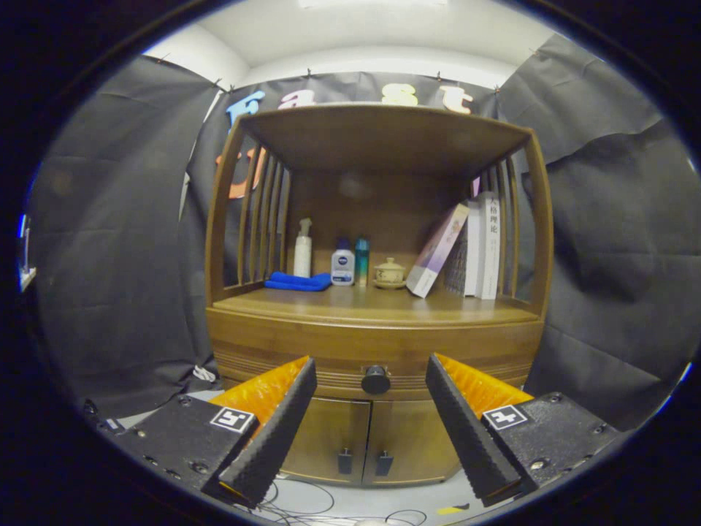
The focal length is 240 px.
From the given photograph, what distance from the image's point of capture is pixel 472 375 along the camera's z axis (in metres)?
0.102

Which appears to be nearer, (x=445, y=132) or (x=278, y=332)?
(x=278, y=332)

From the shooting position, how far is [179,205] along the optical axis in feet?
2.933

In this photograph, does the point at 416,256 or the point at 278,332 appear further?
the point at 416,256

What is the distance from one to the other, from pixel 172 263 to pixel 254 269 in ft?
2.484

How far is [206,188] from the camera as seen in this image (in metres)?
0.934

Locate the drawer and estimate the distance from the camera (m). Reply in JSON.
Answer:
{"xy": [376, 351], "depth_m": 0.289}

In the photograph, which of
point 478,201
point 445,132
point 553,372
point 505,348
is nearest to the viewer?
point 505,348

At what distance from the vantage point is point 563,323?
23.25 inches

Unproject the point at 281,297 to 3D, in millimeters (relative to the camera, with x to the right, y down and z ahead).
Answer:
(-130, 73, 424)

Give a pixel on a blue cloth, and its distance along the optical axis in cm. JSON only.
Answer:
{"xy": [298, 281], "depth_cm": 51.2}

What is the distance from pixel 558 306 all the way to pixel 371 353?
869 mm

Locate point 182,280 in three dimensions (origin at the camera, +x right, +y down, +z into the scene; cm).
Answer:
(-82.8, 9.0, 92.9)

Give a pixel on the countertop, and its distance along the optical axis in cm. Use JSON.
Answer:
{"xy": [372, 303], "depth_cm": 41.1}

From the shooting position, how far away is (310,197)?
2.122 feet

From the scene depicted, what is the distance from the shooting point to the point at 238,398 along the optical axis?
0.083 metres

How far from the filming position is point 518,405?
0.058 meters

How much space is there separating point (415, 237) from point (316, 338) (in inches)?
17.72

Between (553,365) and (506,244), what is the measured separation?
2.368 feet

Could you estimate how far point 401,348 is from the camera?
0.937 ft
